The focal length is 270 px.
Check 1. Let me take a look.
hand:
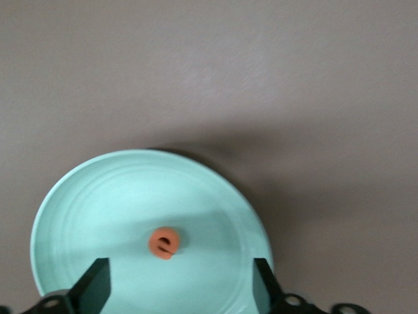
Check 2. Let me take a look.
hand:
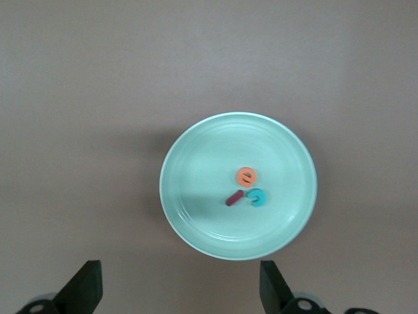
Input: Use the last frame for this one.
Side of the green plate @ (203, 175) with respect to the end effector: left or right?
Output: right
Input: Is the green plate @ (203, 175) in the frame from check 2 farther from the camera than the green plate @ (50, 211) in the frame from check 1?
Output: yep
